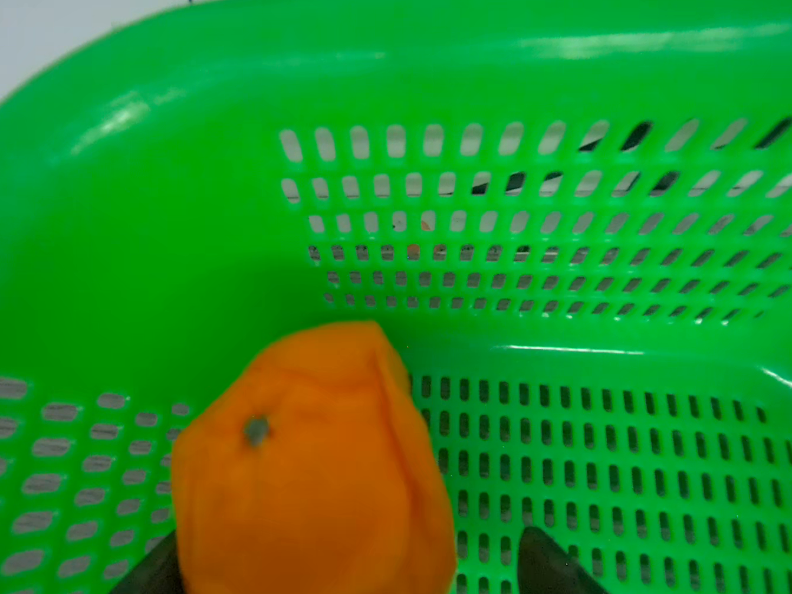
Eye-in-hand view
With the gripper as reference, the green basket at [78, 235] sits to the left.
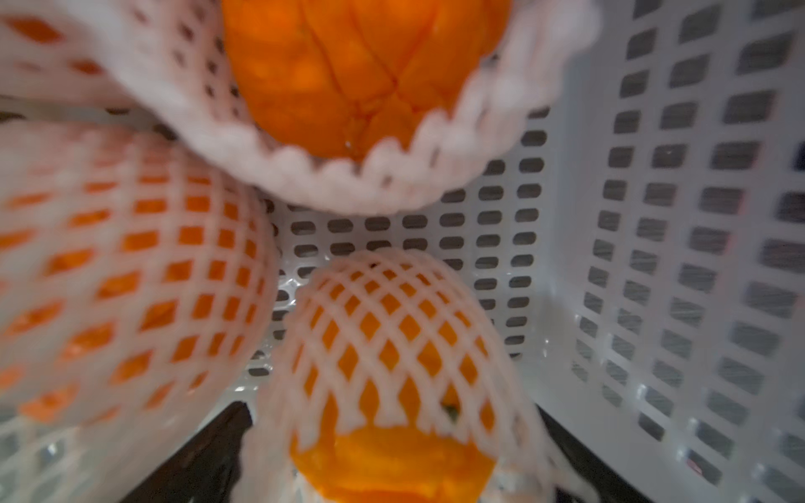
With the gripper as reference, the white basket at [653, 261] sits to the right.
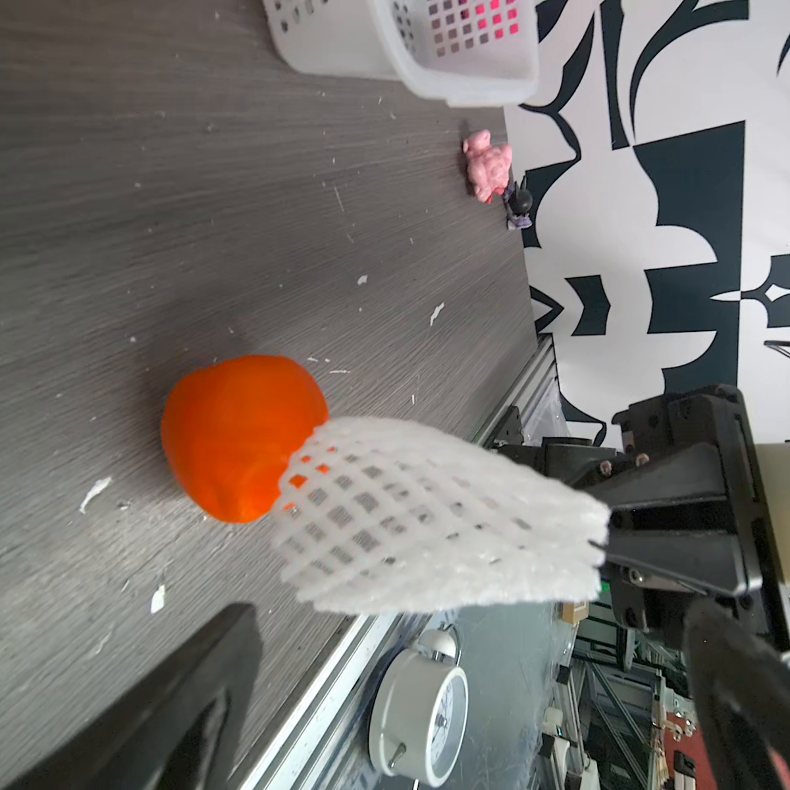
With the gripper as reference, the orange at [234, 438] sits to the left.
